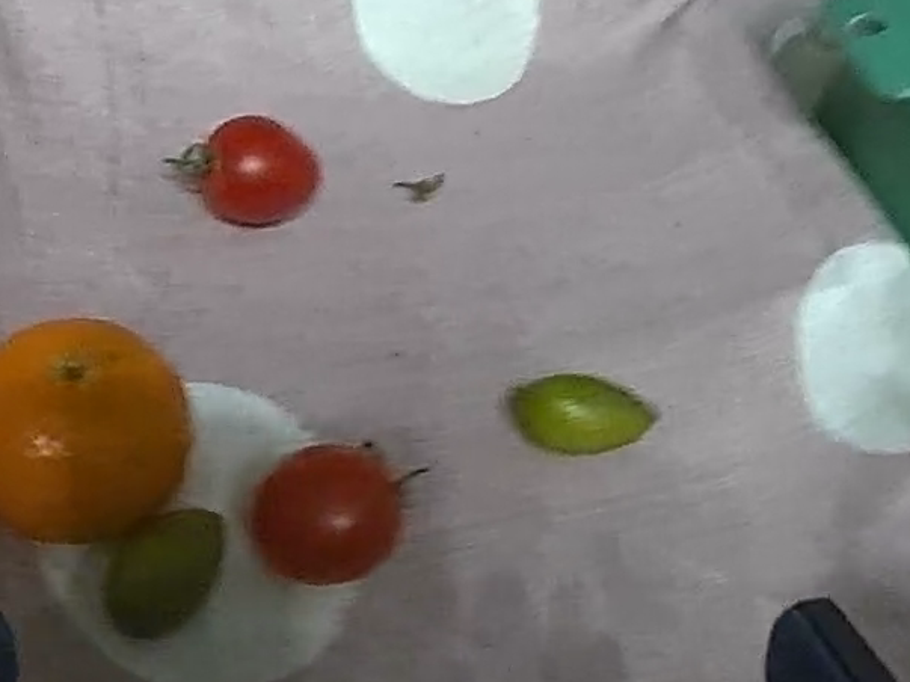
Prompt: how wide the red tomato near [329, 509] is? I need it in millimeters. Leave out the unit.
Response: 29

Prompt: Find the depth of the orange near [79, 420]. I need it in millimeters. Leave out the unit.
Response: 150

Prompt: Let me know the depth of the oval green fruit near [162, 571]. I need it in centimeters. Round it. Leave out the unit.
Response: 16

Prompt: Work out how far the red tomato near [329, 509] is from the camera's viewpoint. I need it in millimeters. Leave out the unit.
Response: 169

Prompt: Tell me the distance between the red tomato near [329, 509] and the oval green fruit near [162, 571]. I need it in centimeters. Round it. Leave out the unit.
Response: 3

